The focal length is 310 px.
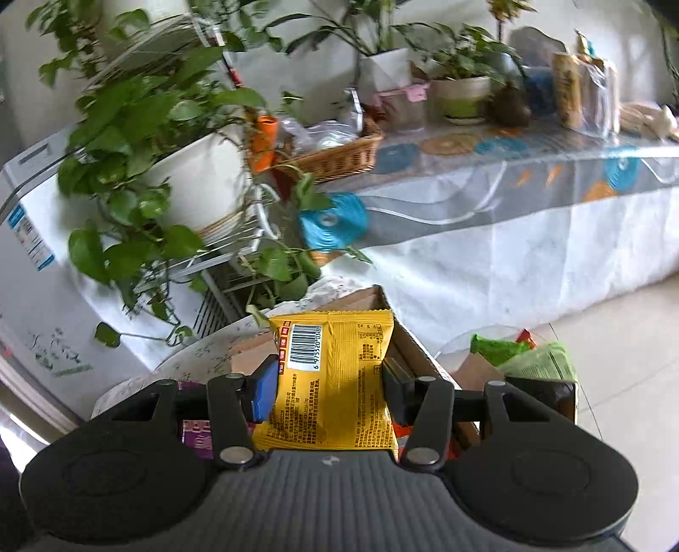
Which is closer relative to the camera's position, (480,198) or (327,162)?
(480,198)

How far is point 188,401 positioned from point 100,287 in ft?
1.604

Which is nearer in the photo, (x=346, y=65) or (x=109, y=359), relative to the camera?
(x=109, y=359)

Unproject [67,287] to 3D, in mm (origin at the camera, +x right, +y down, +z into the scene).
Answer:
(-421, -4, 377)

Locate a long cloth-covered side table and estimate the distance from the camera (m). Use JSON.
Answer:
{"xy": [509, 221], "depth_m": 0.462}

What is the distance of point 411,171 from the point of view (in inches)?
18.14

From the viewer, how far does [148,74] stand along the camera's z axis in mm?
450

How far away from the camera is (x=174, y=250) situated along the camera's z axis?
0.359 metres

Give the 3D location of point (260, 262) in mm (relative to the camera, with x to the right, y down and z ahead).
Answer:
(-91, -36, 409)

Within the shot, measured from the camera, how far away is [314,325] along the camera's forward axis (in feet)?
0.442

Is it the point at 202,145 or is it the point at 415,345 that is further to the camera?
the point at 202,145

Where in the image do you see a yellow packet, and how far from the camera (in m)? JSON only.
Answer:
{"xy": [335, 382], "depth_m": 0.121}

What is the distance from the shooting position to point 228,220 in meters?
0.439

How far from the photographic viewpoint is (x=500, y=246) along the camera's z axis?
49.4 centimetres

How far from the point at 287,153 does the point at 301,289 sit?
233 mm

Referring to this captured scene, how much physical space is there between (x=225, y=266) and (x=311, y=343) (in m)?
0.672

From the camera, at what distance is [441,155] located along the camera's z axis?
475 millimetres

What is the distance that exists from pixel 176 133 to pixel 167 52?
26.6 centimetres

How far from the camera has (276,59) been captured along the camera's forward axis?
0.572m
